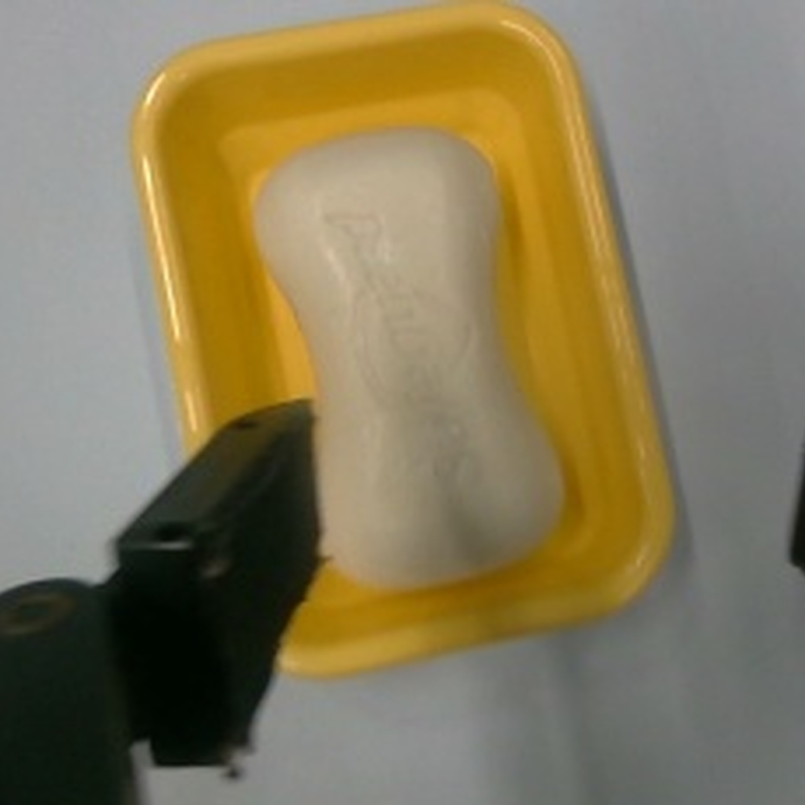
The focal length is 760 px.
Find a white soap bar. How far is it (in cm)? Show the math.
Position in the image: (376, 208)
Opposite edges: (362, 138), (457, 580)
Size in the image = sqrt((457 - 362)^2 + (580 - 138)^2) = 452 px
Real size ≈ 8.8 cm
Distance = focal length * real size / size in the image = 760 * 8.8 / 452 = 14.8 cm
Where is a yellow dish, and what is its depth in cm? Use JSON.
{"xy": [460, 68], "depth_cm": 16.3}
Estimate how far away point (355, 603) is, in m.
0.15
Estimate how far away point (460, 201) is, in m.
0.15
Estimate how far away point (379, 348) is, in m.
0.14
